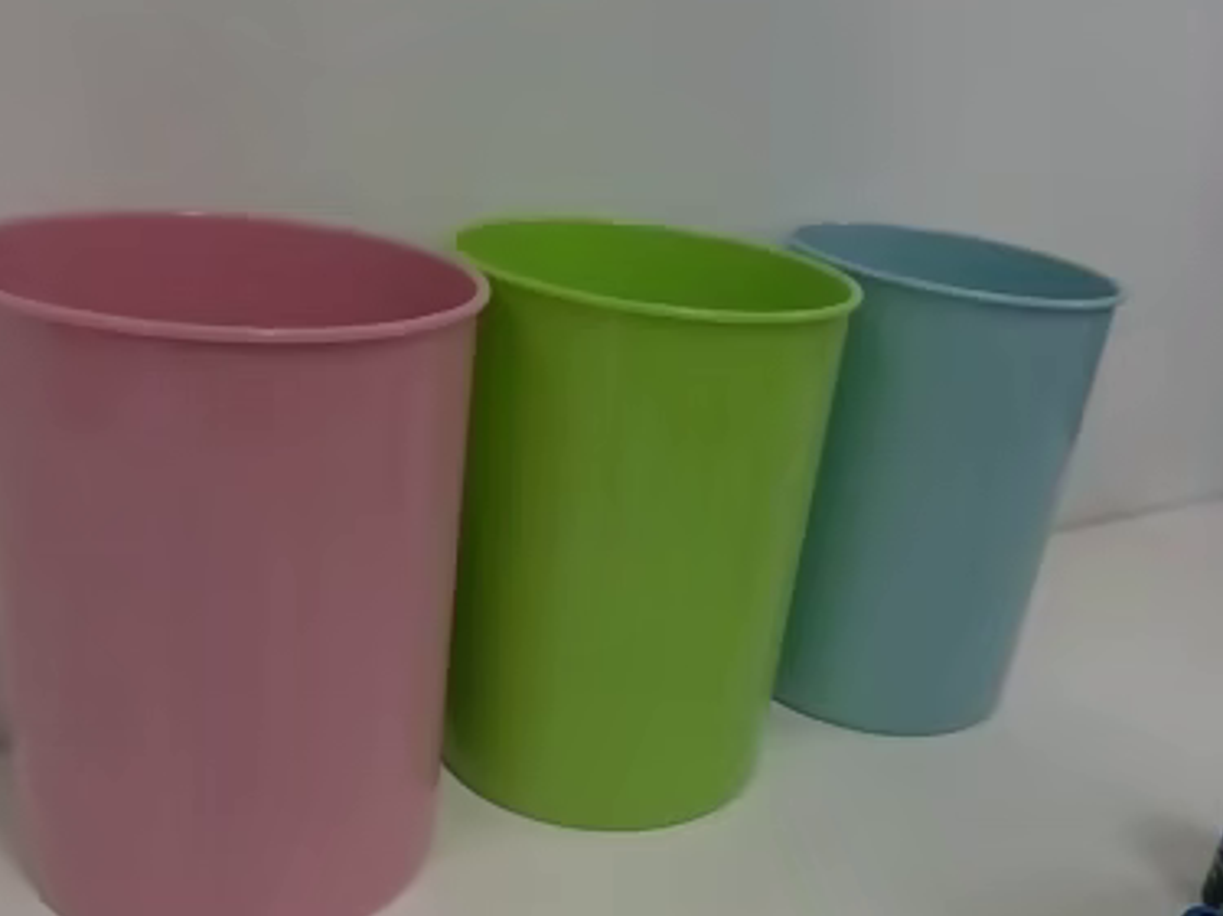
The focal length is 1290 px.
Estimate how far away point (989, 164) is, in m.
0.73
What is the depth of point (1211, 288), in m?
0.92
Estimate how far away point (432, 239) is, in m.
0.56
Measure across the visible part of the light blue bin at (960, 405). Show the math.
Physical size ≈ 25.9 cm
Edge pixels: (940, 730), (958, 235)
Size in the image = √((958 - 940)² + (730 - 235)²) = 495 px
